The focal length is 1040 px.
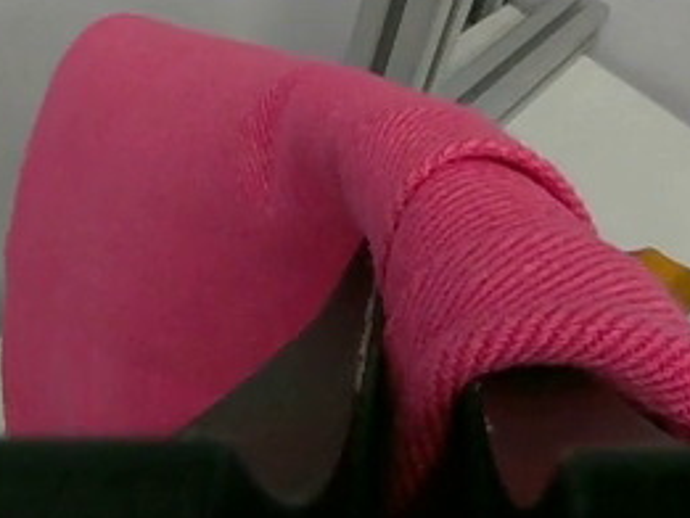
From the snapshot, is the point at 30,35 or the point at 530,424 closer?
the point at 530,424

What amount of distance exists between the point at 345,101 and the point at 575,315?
0.063m

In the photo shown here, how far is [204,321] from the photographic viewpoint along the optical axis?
173mm

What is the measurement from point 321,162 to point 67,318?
82 millimetres

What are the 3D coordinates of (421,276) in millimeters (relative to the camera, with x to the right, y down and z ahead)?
(8, 2, 106)

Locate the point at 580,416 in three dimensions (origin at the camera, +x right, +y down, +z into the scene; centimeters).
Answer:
(1.9, 1.2, 8.3)

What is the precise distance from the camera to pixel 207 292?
172mm

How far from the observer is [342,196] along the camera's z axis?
5.45 inches

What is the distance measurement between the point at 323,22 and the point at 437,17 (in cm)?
16.2

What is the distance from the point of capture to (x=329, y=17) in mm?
602

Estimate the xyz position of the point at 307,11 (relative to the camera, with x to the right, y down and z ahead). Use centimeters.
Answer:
(-2.1, -14.1, 58.3)

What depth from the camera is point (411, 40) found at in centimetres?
46.9

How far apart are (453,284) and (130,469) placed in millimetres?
68

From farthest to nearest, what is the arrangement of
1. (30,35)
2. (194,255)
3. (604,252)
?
1. (30,35)
2. (194,255)
3. (604,252)

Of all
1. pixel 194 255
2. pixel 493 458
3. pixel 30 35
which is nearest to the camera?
pixel 493 458

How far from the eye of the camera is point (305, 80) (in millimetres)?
164

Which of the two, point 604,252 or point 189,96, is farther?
point 189,96

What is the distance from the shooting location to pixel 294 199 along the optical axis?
155 mm

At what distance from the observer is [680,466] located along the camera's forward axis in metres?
0.034

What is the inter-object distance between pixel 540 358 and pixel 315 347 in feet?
0.075

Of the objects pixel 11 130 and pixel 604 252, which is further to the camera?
pixel 11 130

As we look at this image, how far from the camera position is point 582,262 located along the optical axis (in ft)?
0.330
